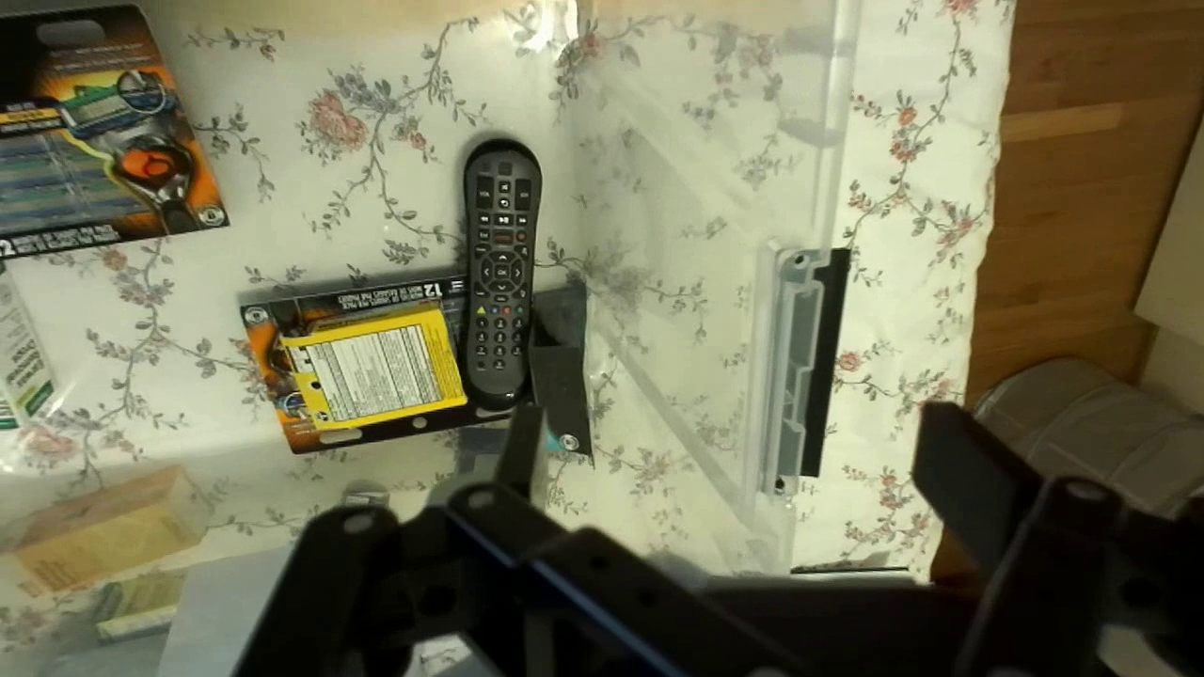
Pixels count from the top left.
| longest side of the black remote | 19.8 cm. |
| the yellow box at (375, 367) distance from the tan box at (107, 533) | 24.1 cm. |
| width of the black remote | 4.6 cm. |
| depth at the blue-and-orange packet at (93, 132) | 39.9 cm. |
